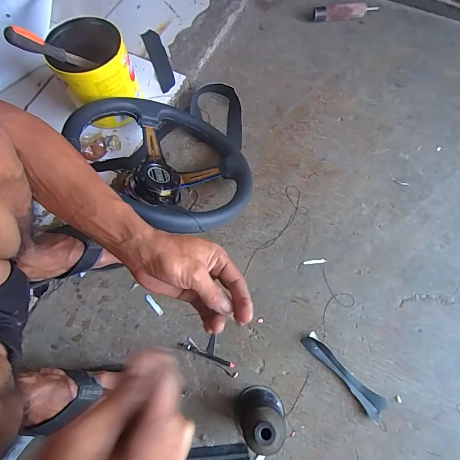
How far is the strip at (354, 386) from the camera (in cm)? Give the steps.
Edges: (308, 334), (381, 412)
Real span parallel to the image plane: about 18.2 cm
Apparent span = sqrt((381 - 308)^2 + (412 - 334)^2) = 107 px
Focal length: about 320 px
Distance from the camera = focal length * real span / apparent span = 320 * 18.2 / 107 = 54.4 cm
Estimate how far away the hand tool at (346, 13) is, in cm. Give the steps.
Edges: (312, 15), (379, 8)
Real span parallel to the image plane: about 17.4 cm
Apparent span = sqrt((379 - 312)^2 + (15 - 8)^2) = 67 px
Distance from the camera = focal length * real span / apparent span = 320 * 17.4 / 67 = 83.1 cm
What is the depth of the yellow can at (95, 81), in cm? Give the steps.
Edges: (54, 26), (125, 123)
Real span parallel to the image plane: about 25.4 cm
Apparent span = sqrt((125 - 54)^2 + (123 - 26)^2) = 120 px
Distance from the camera = focal length * real span / apparent span = 320 * 25.4 / 120 = 67.7 cm
